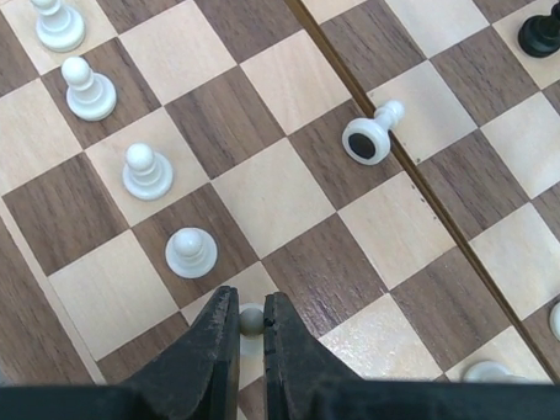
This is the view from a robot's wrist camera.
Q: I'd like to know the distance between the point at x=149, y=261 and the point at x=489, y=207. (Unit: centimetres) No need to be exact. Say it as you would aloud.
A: eleven centimetres
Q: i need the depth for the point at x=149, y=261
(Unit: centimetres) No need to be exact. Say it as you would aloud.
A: seventeen centimetres
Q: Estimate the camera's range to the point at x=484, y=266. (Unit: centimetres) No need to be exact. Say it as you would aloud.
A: eighteen centimetres
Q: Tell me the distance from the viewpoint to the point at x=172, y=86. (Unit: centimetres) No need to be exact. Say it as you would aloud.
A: eighteen centimetres
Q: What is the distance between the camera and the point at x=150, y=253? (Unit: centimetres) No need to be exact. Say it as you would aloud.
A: seventeen centimetres
